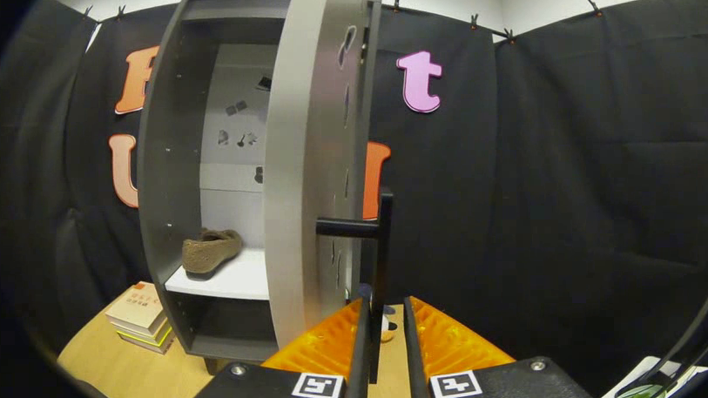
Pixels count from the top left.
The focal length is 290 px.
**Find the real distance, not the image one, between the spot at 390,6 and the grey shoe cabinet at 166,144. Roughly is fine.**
0.89 m

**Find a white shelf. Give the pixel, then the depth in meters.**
243,280, 0.48 m

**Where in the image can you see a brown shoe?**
211,251

